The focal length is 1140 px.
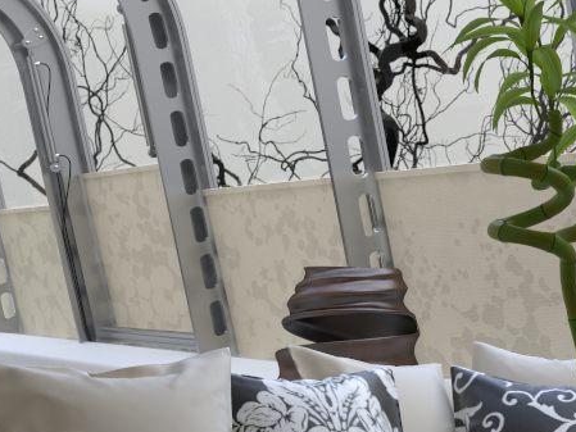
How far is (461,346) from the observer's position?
18.1 feet

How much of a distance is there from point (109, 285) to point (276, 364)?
2191 millimetres

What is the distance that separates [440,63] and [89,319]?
12.7ft

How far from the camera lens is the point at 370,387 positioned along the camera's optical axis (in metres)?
2.89

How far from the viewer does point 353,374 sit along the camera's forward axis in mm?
2987

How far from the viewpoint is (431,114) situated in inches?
213

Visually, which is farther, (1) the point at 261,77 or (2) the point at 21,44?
(2) the point at 21,44

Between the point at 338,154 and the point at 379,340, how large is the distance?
135 cm

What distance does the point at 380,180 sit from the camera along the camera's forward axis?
5.68m

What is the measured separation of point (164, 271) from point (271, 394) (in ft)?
15.7

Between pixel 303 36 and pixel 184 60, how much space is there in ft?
3.60

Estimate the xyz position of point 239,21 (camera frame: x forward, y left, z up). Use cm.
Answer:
(639, 27, 109)

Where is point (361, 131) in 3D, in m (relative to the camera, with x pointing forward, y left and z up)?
(5.71, -0.36, 0.42)

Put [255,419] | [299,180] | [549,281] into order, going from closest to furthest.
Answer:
[255,419] → [549,281] → [299,180]

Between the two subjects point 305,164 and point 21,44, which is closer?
point 305,164

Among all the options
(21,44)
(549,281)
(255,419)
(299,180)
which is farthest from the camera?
(21,44)

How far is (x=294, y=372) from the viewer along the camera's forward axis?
4612mm

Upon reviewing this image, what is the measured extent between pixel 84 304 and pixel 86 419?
5820mm

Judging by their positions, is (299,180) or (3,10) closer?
(299,180)

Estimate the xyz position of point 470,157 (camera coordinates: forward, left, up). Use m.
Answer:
(5.28, -0.84, 0.27)

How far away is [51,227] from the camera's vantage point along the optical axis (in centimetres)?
860

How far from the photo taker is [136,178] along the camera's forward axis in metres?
7.48

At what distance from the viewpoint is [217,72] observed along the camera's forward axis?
21.8 ft
